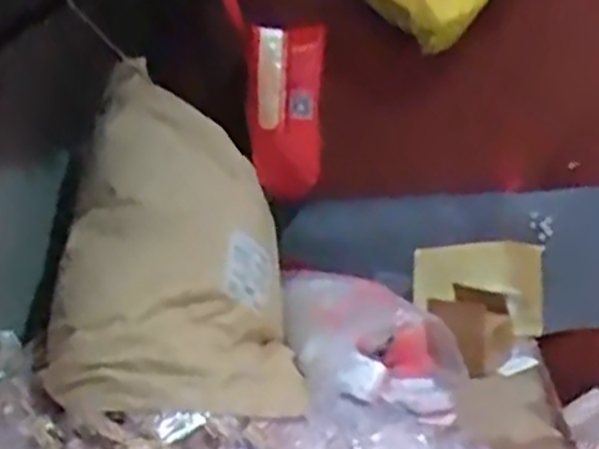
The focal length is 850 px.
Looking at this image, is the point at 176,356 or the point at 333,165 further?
the point at 333,165

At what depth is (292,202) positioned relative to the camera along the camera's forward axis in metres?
1.683

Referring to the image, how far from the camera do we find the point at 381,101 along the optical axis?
1.793 m

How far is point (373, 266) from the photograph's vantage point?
1.724 metres

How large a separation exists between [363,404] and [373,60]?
77.4 centimetres

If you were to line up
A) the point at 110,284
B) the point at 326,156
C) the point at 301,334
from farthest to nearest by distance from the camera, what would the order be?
the point at 326,156
the point at 301,334
the point at 110,284

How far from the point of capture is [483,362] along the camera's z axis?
1540 mm

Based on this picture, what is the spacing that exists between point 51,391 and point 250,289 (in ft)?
1.251

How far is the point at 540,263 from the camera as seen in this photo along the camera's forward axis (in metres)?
1.797

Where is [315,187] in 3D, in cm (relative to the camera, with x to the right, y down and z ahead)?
(3.1, -7.4, 170.4)

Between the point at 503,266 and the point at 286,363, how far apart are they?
0.596 meters

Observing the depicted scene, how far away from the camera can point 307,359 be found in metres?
1.437

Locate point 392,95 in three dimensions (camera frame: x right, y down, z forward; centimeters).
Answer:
(19.8, -27.5, 180.1)

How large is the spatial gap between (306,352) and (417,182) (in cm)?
52.2

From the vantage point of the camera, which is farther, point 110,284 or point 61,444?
point 110,284

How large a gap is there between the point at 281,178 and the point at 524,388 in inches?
23.68

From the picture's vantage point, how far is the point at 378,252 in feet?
5.706

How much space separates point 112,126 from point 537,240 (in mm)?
918

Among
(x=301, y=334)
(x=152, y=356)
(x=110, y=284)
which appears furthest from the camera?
(x=301, y=334)

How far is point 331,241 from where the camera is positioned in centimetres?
170.5

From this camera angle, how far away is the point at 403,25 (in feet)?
5.646

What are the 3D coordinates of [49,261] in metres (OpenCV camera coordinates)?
(-0.472, 0.070, 1.627)
